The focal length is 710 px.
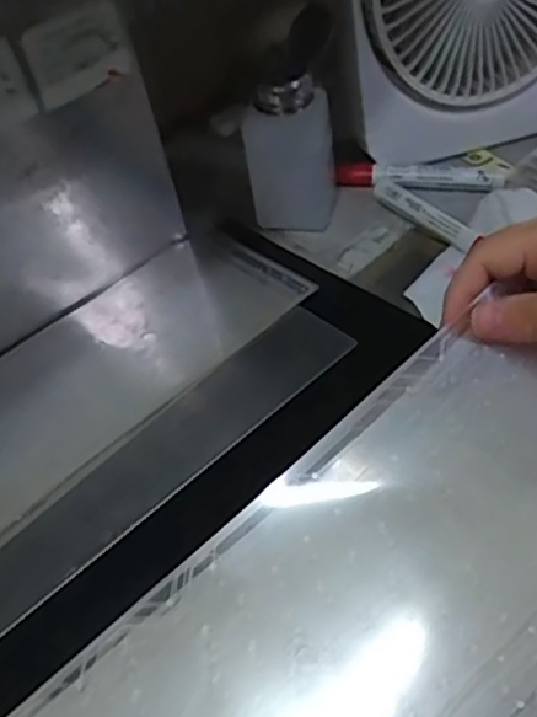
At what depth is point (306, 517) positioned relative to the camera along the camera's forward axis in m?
0.305

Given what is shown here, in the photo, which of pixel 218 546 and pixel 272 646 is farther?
pixel 218 546

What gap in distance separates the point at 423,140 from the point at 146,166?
0.213 metres

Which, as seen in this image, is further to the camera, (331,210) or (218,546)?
(331,210)

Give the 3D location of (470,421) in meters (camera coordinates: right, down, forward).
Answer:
(0.096, 0.030, 0.328)

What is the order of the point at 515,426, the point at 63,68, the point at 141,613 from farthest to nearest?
the point at 63,68
the point at 515,426
the point at 141,613

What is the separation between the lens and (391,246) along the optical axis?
513 mm

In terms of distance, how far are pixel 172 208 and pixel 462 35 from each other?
0.778 ft

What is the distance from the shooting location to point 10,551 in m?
0.376

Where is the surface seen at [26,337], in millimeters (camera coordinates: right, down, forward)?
(-152, -9, 484)

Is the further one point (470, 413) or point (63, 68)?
point (63, 68)

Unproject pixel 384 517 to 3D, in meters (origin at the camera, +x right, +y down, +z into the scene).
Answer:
(0.051, 0.070, 0.302)

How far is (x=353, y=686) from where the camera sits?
0.255 metres

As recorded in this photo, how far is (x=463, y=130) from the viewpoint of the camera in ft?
1.855

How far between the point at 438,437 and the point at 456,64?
0.342 meters

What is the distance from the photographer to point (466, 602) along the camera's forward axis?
0.900ft

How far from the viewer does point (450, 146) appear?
575 mm

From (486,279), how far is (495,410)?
6.1cm

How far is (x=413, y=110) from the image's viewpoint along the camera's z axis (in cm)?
54.7

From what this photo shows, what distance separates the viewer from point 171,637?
27.9 cm

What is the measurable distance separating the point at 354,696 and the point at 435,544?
0.075 m

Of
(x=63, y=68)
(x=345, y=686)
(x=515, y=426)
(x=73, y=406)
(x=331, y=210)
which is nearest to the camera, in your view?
(x=345, y=686)

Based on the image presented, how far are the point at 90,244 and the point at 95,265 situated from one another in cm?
1.4
